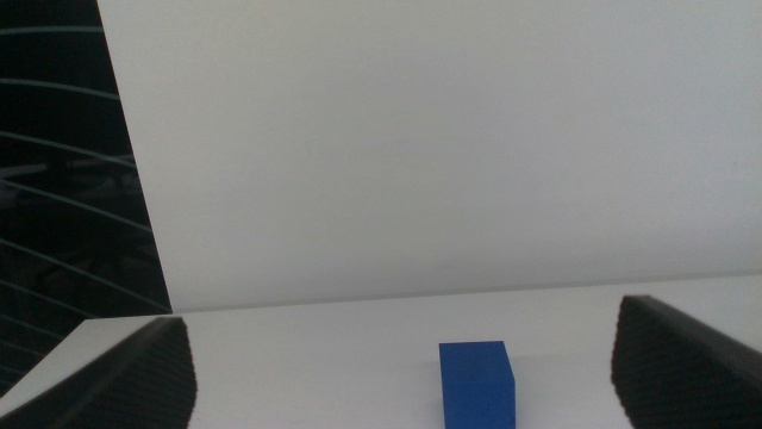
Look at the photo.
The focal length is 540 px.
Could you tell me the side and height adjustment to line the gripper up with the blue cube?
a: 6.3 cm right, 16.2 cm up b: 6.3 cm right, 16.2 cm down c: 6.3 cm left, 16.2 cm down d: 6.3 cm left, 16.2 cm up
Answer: b
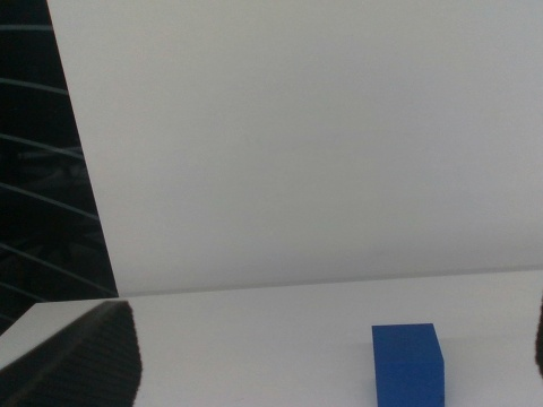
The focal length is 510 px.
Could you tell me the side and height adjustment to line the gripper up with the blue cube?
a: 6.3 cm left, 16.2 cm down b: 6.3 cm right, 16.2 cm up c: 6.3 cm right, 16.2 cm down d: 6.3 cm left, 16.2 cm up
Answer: c
